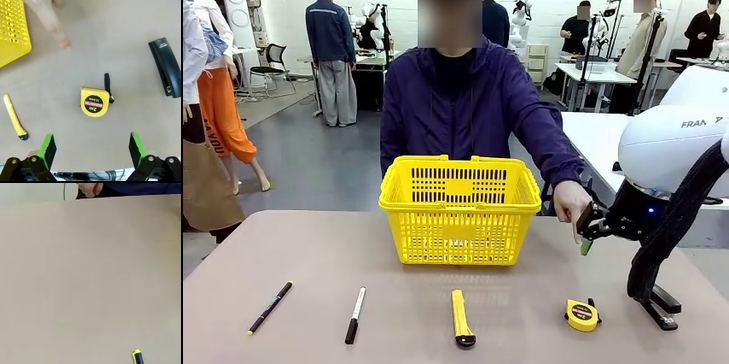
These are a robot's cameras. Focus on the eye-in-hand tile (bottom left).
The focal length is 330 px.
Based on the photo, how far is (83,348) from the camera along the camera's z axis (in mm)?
501

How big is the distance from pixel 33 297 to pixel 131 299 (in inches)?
6.64

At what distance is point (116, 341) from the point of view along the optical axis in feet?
1.711

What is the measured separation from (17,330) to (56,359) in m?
0.071

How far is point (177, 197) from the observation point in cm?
71.4

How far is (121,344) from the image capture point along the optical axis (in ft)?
1.714

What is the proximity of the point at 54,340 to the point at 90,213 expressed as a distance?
0.254m

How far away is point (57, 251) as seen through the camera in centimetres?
56.2

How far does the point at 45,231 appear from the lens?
57.0 centimetres

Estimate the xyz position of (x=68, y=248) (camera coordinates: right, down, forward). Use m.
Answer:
(-0.039, -0.044, 0.571)

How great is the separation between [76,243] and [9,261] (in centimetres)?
12.3

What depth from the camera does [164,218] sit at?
26.60 inches

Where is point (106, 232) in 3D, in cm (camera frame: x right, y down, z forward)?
(2.9, -7.6, 61.1)

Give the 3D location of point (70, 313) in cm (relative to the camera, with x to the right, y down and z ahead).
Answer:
(-3.2, 6.2, 51.9)

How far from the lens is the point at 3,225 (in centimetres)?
55.1

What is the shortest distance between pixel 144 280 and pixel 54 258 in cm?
16.8

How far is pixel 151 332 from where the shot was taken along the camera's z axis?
54.9 cm

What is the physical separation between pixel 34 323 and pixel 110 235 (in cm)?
22.3
